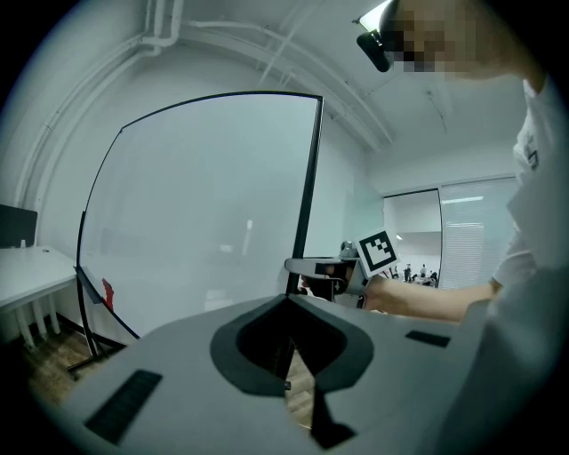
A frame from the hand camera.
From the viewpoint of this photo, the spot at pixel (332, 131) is 1.70 meters away.
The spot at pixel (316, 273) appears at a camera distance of 0.21 meters.
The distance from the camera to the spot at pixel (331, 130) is 1.69 meters.
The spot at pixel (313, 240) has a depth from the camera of 1.38 meters.
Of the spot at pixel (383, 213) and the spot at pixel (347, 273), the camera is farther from the spot at pixel (383, 213).
